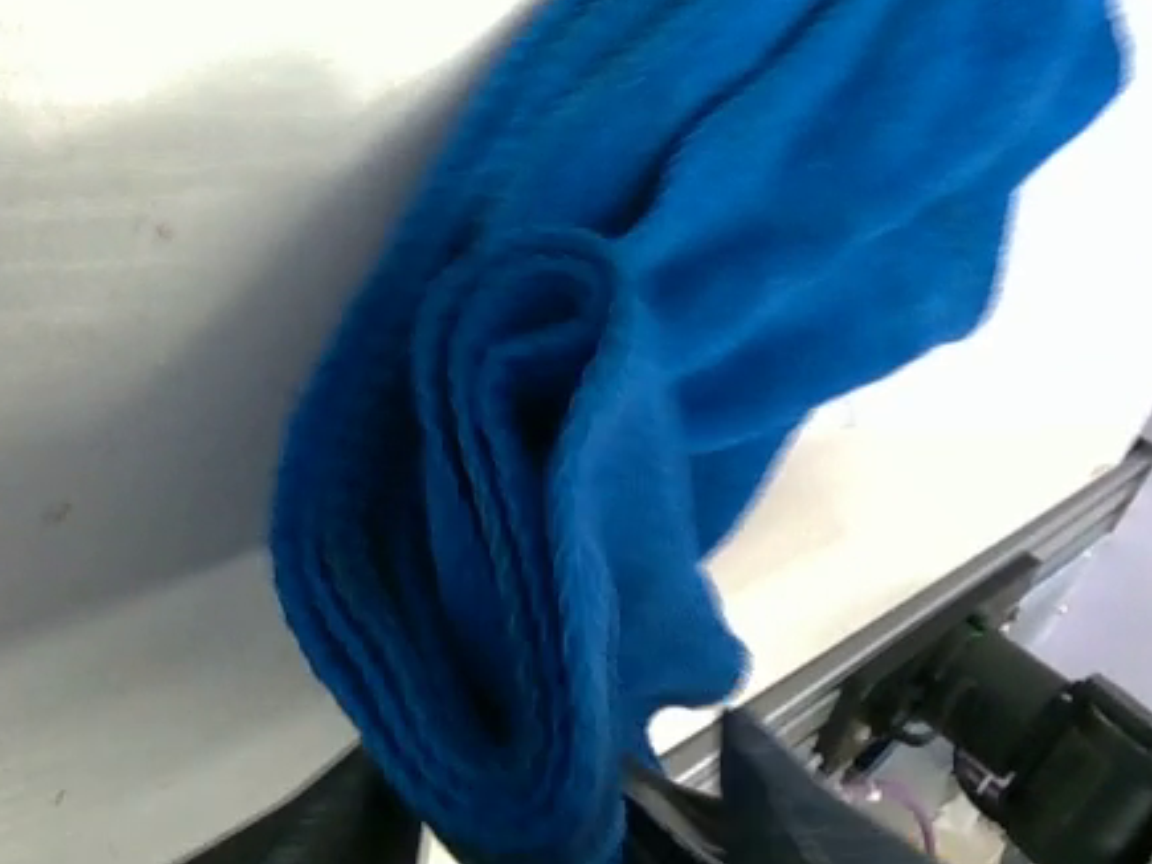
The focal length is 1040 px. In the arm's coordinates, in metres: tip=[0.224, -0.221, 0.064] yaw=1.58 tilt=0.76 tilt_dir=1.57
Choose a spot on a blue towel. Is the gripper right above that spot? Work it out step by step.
Blue towel: at (719, 189)
Spot straight below the gripper: (356, 505)
Error right in the image ≈ 0.068 m
Error up in the image ≈ 0.038 m
Image right, in the arm's axes = (cos(yaw), sin(yaw)) = (cos(1.58), sin(1.58)) = (-0.009, 1.000)
Image up, in the arm's axes = (-sin(yaw), cos(yaw)) = (-1.000, -0.009)
Move = error right · image right + error up · image up = 0.068 · (-0.009, 1.000) + 0.038 · (-1.000, -0.009) = (-0.039, 0.068) m
Target = tip + move = (0.224, -0.221) + (-0.039, 0.068) = (0.185, -0.153) m
Distance to move = √((-0.039)² + 0.068²) = 0.078 m
Lined up (within 0.02 m)? 0.078 ≥ 0.02, so no
